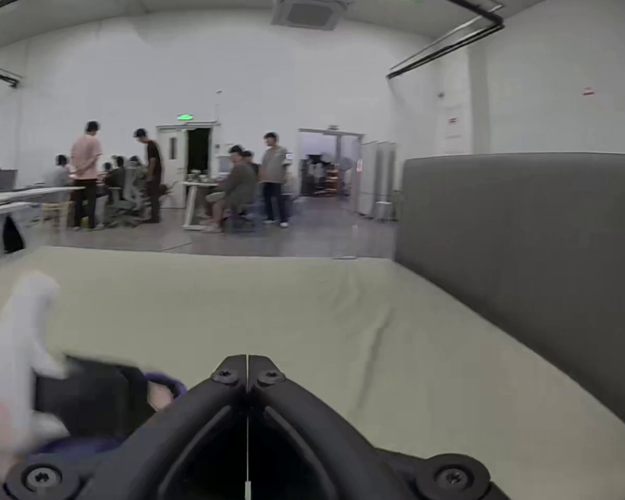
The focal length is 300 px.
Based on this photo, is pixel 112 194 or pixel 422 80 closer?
pixel 112 194

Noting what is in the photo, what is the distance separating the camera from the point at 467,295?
95.3cm

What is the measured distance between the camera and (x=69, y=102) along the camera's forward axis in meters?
5.13

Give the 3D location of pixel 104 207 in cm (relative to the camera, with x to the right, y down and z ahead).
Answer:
(-332.2, -66.3, 391.3)

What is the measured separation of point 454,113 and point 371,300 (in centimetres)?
816.0

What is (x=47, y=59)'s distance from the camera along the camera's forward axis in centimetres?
451.1

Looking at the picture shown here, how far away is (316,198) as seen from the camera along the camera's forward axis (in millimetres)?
7859

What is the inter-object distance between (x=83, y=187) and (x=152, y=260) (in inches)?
147.67

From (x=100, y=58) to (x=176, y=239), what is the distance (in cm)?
600.0

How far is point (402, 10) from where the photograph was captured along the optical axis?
226.15 inches

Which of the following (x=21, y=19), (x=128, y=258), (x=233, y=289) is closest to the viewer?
(x=233, y=289)

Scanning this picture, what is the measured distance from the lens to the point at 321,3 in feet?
10.13

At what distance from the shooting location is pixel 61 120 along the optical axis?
5.17 metres

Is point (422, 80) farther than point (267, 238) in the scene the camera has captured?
Yes

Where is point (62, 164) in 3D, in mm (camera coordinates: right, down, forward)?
(-3974, -1364, 3445)

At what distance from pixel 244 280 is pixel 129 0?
279.12 inches

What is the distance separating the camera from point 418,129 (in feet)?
25.19

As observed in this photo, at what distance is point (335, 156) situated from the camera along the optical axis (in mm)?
7684

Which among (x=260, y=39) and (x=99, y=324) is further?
(x=260, y=39)

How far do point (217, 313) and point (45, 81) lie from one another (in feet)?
29.49

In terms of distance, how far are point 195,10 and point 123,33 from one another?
199.2 cm

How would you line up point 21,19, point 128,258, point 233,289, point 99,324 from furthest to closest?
point 21,19
point 128,258
point 233,289
point 99,324

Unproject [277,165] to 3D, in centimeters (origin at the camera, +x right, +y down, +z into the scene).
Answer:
(-57.8, -146.0, 493.5)
